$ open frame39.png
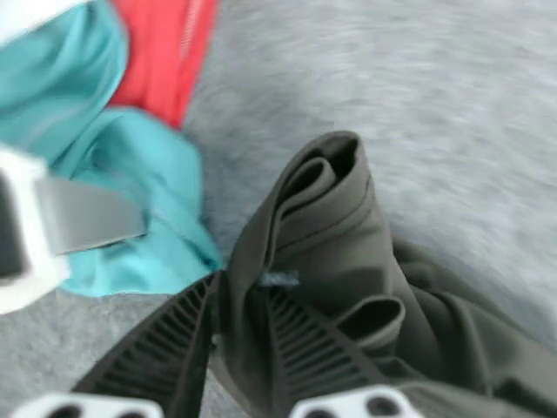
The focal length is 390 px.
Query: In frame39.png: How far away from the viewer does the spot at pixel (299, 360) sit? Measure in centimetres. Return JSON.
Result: {"result_cm": 8.8}
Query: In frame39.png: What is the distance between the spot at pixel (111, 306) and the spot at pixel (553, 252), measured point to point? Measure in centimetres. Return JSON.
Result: {"result_cm": 23.0}
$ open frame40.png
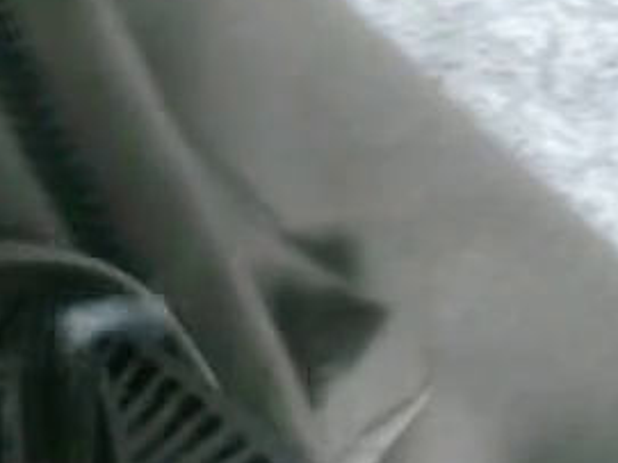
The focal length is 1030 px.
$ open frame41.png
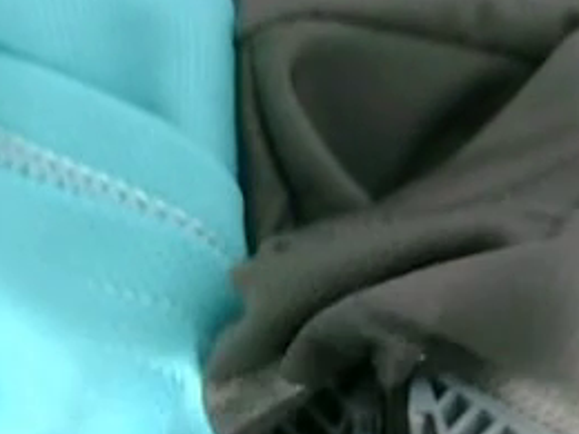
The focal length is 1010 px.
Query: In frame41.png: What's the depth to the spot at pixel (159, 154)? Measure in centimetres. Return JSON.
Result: {"result_cm": 13.2}
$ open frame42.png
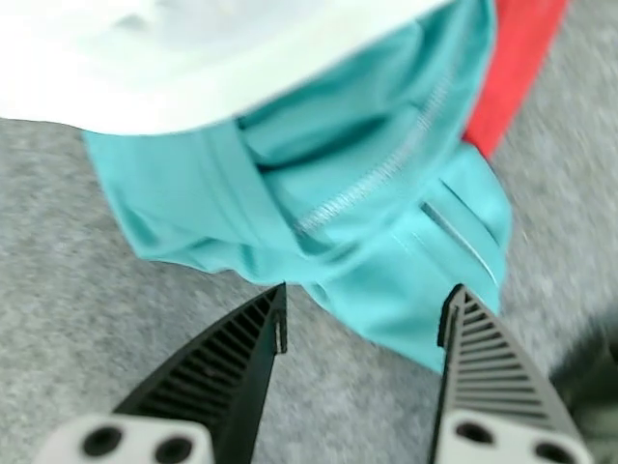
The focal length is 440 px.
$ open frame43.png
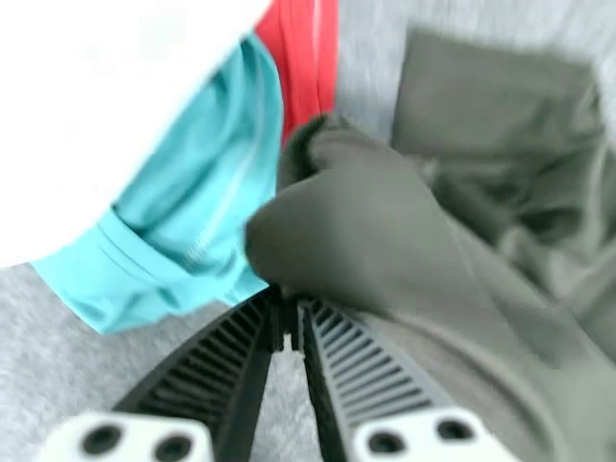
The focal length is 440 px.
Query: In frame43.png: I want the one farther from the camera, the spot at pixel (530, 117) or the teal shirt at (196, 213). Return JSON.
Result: {"result": "spot at pixel (530, 117)"}
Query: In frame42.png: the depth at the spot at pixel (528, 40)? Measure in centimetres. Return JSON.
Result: {"result_cm": 18.0}
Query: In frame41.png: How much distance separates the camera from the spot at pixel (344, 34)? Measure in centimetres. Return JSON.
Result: {"result_cm": 14.5}
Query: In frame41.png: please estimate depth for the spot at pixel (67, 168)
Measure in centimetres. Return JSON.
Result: {"result_cm": 13.1}
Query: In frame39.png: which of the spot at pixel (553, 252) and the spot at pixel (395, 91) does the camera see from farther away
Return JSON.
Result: {"result": "spot at pixel (395, 91)"}
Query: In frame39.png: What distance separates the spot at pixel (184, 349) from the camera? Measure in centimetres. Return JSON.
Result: {"result_cm": 9.3}
